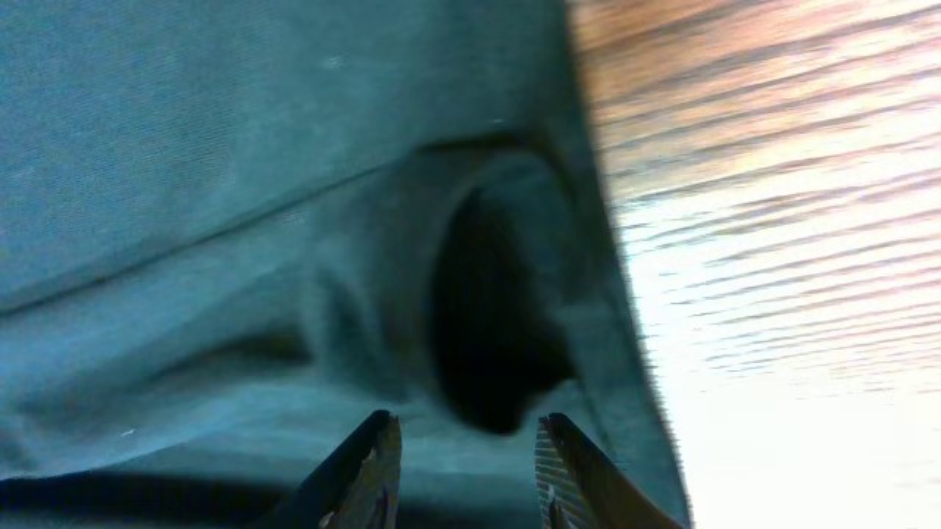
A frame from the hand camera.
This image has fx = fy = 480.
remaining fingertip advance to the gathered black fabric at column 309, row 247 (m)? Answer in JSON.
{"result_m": 0.040}
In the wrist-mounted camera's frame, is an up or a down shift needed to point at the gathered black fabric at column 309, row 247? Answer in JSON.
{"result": "up"}
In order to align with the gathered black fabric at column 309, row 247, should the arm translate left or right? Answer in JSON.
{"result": "left"}
